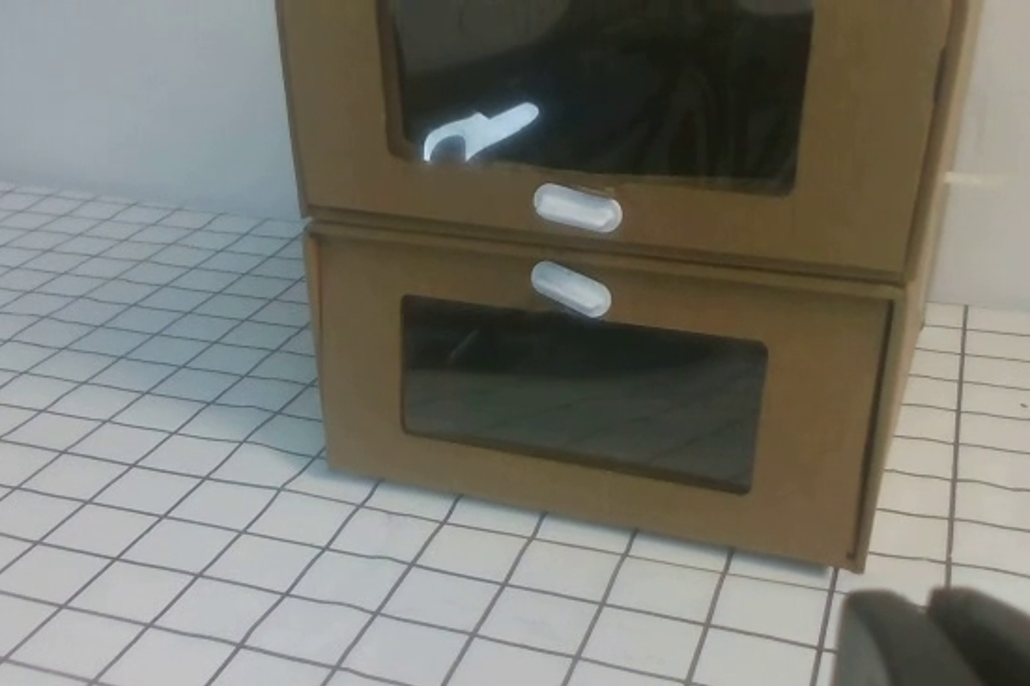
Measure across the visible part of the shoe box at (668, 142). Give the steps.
Actual size ≈ 27.9 cm
Opposite edges: (294, 142), (933, 142)
Size in pixels = 933 − 294 = 639 px
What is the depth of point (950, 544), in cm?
54.7
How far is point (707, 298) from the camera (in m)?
0.49
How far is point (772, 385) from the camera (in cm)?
49.7
